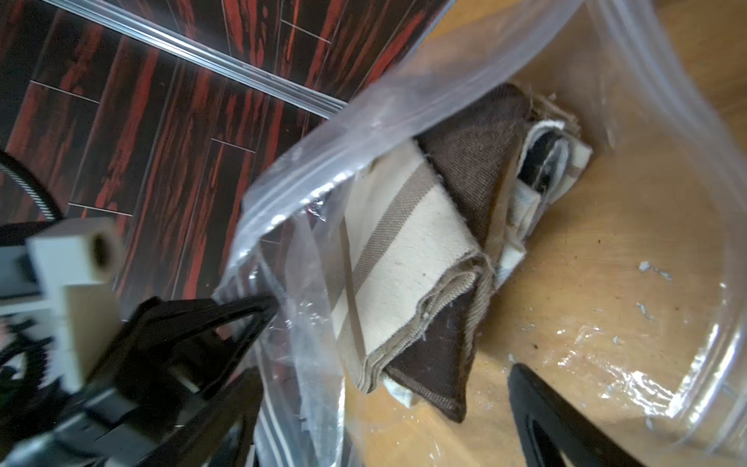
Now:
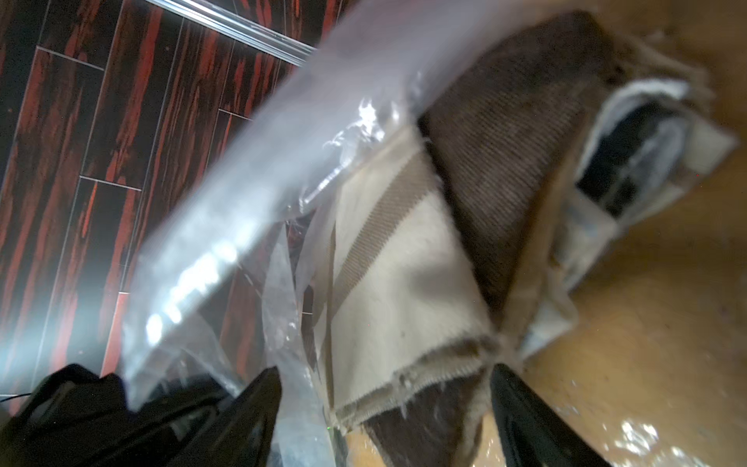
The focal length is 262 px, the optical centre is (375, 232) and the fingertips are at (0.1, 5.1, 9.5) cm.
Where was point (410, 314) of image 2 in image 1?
[428, 259]
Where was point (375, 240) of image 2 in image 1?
[395, 223]
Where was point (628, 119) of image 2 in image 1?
[539, 140]
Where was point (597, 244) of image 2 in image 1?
[533, 209]
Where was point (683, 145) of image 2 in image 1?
[568, 153]
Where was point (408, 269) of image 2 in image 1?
[424, 233]
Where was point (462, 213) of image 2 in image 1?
[455, 195]
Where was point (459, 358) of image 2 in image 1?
[463, 273]
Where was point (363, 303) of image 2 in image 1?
[387, 271]
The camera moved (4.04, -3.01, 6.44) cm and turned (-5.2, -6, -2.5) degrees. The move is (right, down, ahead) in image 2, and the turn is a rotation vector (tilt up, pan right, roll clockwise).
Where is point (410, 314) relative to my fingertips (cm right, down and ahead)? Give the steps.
Same point in image 1: (428, 259)
Lens distortion: small
With the camera's turn undone = (428, 259) rotated by (5.2, 6, 2.5) degrees = (456, 238)
Shift in y = 238 - 314 = -76 px
Pixels from centre = 238 - 232 = 6 px
Depth = (focal length * move down - pixels from centre * move ahead) / shift = (262 * (-3.01) - 6 * 6.44) / (-76) = (-788.62 - 38.64) / (-76) = -827.26 / (-76) = 10.9 cm
Right of the camera: about 1.5 cm
Down from the camera: about 3.2 cm
From the fingertips = (right, down, depth) - fingertips = (1.5, 3.2, 10.9) - (0.1, 5.1, 9.5) = (1.4, -1.9, 1.4) cm
Is that point where the fingertips would close? no
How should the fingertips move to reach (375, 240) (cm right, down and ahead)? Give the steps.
Same point in image 1: (395, 223)
Lens distortion: small
With the camera's turn undone = (395, 223) rotated by (5.2, 6, 2.5) degrees = (424, 200)
Shift in x = 424 - 375 = 49 px
Pixels from centre = 424 - 375 = 49 px
Depth = (focal length * move right - pixels from centre * move ahead) / shift = (262 * 4.04 - 49 * 6.44) / 49 = (1058.48 - 315.56) / 49 = 742.92 / 49 = 15.2 cm
Right of the camera = (x - centre x) * depth / focal length = (375 - 375) * 15.2 / 262 = 0.0 cm
Down from the camera = (y - centre y) * depth / focal length = (240 - 232) * 15.2 / 262 = 0.5 cm
From the fingertips = (right, down, depth) - fingertips = (0.0, 0.5, 15.2) - (0.1, 5.1, 9.5) = (-0.1, -4.6, 5.7) cm
Is that point where the fingertips would close? no
